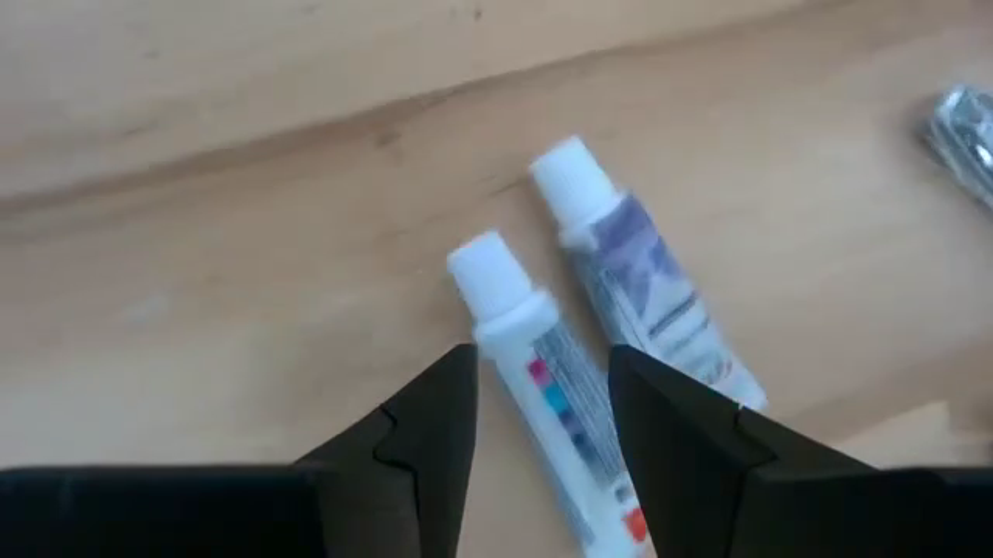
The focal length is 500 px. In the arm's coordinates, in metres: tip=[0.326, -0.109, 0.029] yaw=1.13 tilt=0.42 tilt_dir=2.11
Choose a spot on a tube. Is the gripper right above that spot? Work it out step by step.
Tube: pixel (643, 295)
Going straight down, the gripper lands at: (527, 361)
Error right in the picture ≈ 0.031 m
Error up in the picture ≈ 0.016 m
Picture right, in the arm's axes = (cos(yaw), sin(yaw)) = (cos(1.13), sin(1.13)) = (0.427, 0.904)
Picture up, in the arm's axes = (-sin(yaw), cos(yaw)) = (-0.904, 0.427)
Move = error right · picture right + error up · picture up = 0.031 · (0.427, 0.904) + 0.016 · (-0.904, 0.427) = (-0.001, 0.035) m
Target = tip + move = (0.326, -0.109) + (-0.001, 0.035) = (0.325, -0.074) m
Length of the move = √((-0.001)² + 0.035²) = 0.035 m
Lined up (within 0.02 m)? 0.035 ≥ 0.02, so no
